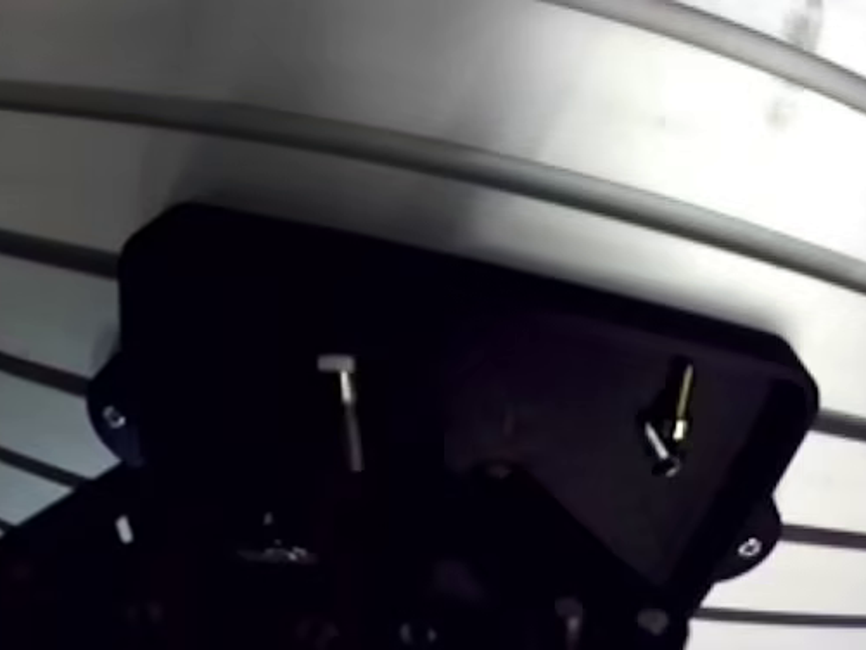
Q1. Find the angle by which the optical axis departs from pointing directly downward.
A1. 28°

